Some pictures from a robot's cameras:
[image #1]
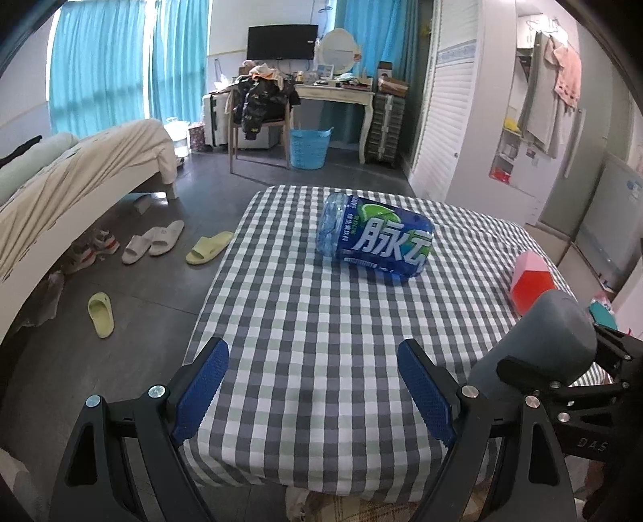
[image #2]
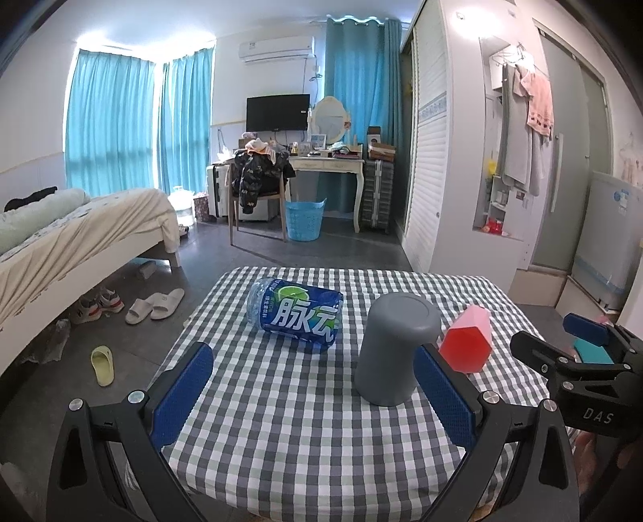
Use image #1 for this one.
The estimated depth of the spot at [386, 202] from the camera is 15.2 inches.
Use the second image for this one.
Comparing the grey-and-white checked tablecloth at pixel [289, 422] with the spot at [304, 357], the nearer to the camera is the grey-and-white checked tablecloth at pixel [289, 422].
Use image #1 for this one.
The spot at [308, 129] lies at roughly 91.3 inches from the camera.
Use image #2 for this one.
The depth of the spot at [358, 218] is 92.6 inches.
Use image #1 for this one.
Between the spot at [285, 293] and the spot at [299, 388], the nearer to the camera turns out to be the spot at [299, 388].
